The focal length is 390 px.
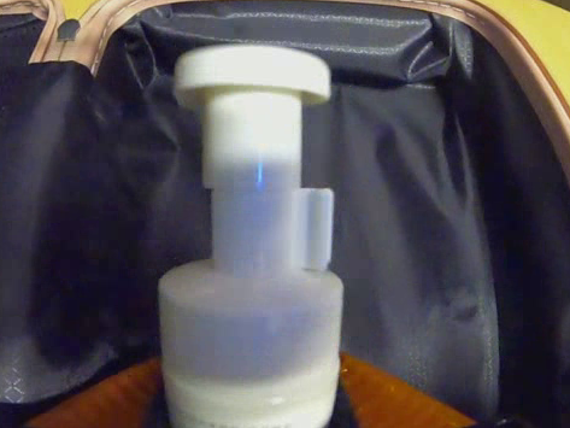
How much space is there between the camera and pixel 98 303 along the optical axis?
135 mm

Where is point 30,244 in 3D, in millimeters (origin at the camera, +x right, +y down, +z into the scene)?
(-85, 13, 110)

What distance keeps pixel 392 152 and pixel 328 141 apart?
3.8cm

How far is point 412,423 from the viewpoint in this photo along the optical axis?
8.9 centimetres

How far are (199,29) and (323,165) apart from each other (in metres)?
0.103

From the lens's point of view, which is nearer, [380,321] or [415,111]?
[380,321]

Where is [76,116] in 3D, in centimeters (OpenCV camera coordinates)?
(-8.5, -4.4, 13.7)

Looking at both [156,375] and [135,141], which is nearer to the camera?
[156,375]

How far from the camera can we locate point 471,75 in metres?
0.195

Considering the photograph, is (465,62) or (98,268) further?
(465,62)

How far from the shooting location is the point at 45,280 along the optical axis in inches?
4.38

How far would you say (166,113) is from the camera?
195 mm

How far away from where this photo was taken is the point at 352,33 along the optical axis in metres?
0.181

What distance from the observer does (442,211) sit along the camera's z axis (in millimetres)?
205

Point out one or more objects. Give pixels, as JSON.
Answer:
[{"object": "white pump bottle", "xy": [251, 305]}]

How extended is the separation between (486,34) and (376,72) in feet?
0.247

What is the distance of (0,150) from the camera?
11.7 centimetres

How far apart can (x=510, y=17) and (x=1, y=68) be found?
488 millimetres
